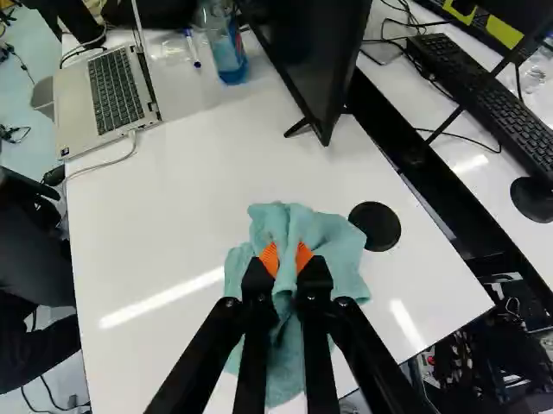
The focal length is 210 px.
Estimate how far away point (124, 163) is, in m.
0.418
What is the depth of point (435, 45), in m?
0.467
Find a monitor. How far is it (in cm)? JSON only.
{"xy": [309, 38], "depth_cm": 26.9}
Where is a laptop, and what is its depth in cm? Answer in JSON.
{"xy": [104, 97], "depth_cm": 46.7}
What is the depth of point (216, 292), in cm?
32.3
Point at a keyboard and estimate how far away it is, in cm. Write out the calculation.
Position in the image: (117, 107)
Opposite edges: (92, 96), (135, 85)
Size in pixels = sqrt((135 - 92)^2 + (96 - 85)^2) = 44 px
Actual size ≈ 10.3 cm
Distance = focal length * actual size / size in pixels = 210 * 10.3 / 44 = 49.2 cm
